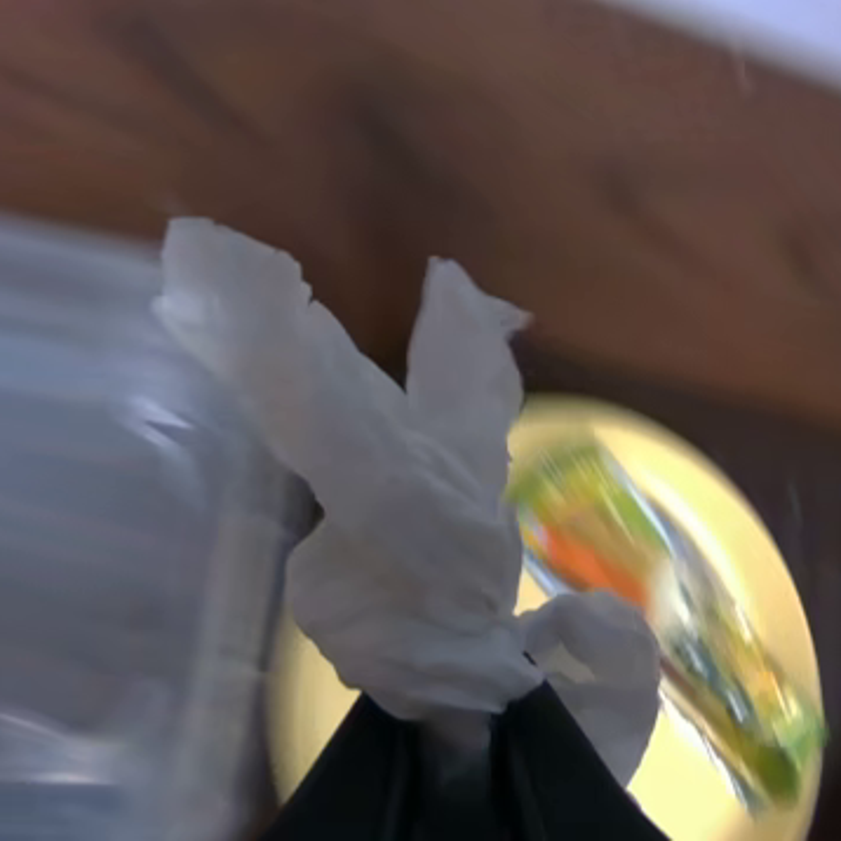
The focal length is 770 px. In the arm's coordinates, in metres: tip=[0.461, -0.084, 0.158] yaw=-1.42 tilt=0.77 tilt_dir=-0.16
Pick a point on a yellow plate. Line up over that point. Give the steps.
Yellow plate: pixel (682, 792)
Where the gripper would land: (306, 654)
Gap right in the image ≈ 0.132 m
Gap up in the image ≈ -0.047 m
Image right, in the arm's axes = (cos(yaw), sin(yaw)) = (cos(-1.42), sin(-1.42)) = (0.150, -0.989)
Image up, in the arm's axes = (-sin(yaw), cos(yaw)) = (0.989, 0.150)
Move = gap right × image right + gap up × image up = 0.132 × (0.150, -0.989) + (-0.047) × (0.989, 0.150) = (-0.027, -0.138) m
Target = tip + move = (0.461, -0.084) + (-0.027, -0.138) = (0.434, -0.222) m
Distance to move = √((-0.027)² + (-0.138)²) = 0.141 m
Already lined up (within 0.02 m)? 0.141 ≥ 0.02, so no
